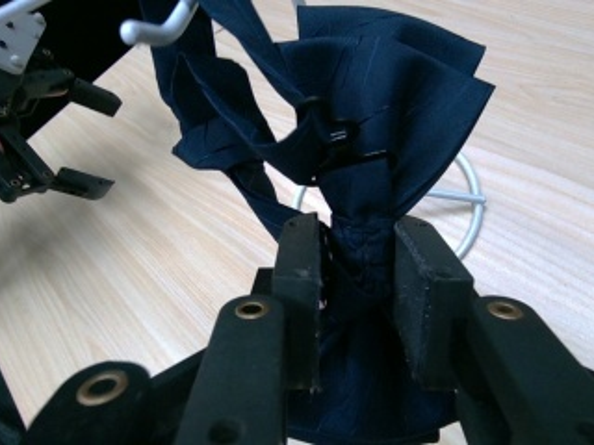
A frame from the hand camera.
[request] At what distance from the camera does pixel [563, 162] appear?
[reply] 25.9 cm
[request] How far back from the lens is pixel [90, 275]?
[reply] 35.5 cm
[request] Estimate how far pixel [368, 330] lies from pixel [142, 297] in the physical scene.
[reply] 27.2 cm
